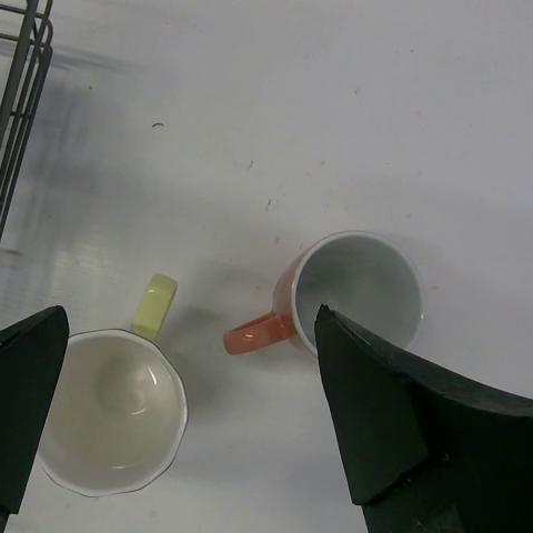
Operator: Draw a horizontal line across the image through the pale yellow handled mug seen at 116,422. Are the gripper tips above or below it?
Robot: above
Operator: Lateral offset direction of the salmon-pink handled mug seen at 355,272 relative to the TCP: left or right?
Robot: right
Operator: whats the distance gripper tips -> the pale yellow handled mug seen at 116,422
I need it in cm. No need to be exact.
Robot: 20
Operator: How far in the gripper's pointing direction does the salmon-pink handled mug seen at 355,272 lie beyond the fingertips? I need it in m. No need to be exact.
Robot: 0.11
